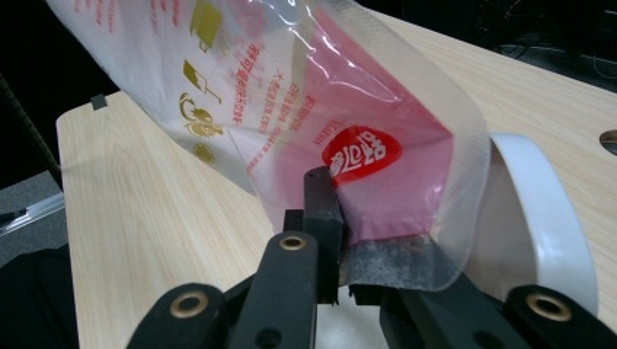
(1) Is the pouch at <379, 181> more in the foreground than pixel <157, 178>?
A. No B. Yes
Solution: B. Yes
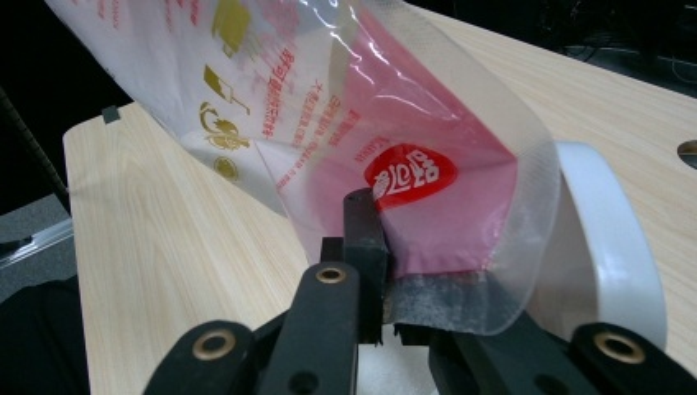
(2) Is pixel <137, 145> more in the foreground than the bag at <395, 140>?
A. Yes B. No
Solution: B. No
